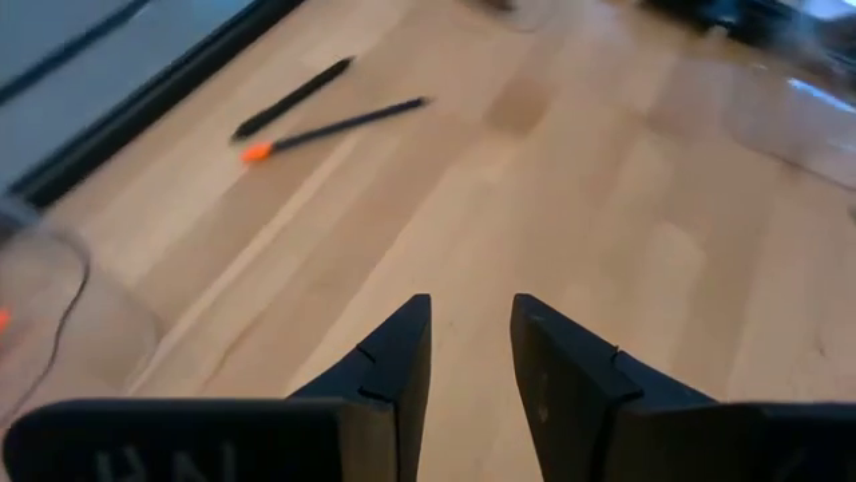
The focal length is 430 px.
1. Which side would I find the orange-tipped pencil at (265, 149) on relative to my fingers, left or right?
Should be left.
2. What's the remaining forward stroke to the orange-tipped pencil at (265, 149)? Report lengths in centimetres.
28.7 centimetres.
